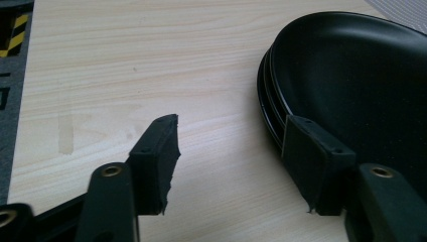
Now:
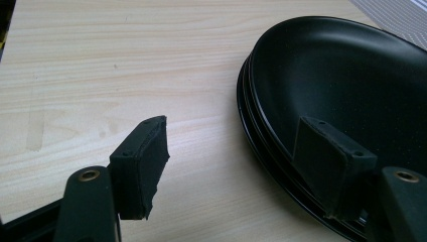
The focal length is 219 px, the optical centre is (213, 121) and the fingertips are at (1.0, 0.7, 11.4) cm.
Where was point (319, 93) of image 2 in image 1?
[337, 87]
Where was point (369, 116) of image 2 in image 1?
[386, 109]
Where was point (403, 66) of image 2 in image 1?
[417, 57]
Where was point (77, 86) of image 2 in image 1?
[100, 90]
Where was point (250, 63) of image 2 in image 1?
[270, 59]
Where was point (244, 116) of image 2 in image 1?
[267, 112]
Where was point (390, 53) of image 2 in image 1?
[404, 46]
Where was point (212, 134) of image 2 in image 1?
[235, 132]
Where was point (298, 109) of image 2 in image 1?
[318, 104]
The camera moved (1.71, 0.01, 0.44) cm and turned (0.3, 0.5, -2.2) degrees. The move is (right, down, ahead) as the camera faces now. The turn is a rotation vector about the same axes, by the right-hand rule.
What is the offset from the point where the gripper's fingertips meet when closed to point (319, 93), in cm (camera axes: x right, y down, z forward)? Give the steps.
Same point in image 1: (337, 87)
Lens distortion: small
Without the rotation = (337, 87) rotated by (-0.3, -0.5, 2.2) degrees = (336, 93)
Shift in x = 336 - 319 = 17 px
Pixels from centre = 336 - 213 = 123 px
Depth = (focal length × move right - pixels from centre × move ahead) / shift = (219 × 1.71 - 123 × 0.44) / 17 = (374.49 - 54.12) / 17 = 320.37 / 17 = 18.8 cm
Right of the camera = (x - centre x) × depth / focal length = (319 - 213) × 18.8 / 219 = 9.1 cm
Down from the camera = (y - centre y) × depth / focal length = (93 - 121) × 18.8 / 219 = -2.4 cm
Offset = (right, down, depth) - fingertips = (9.1, -2.4, 18.8) - (1.0, 0.7, 11.4) = (8.1, -3.1, 7.4) cm
If I closed now, would that point be between the fingertips? no
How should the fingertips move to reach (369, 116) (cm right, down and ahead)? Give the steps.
Same point in image 1: (386, 109)
Lens distortion: small, but the shift is too small to rely on once the turn is undone
Depth ≈ 19.7 cm
Right of the camera = (x - centre x) × depth / focal length = (369 - 213) × 19.7 / 219 = 14.0 cm
Down from the camera = (y - centre y) × depth / focal length = (116 - 121) × 19.7 / 219 = -0.4 cm
Offset = (right, down, depth) - fingertips = (14.0, -0.4, 19.7) - (1.0, 0.7, 11.4) = (13.0, -1.1, 8.3) cm
If I closed now, would that point be between the fingertips? no
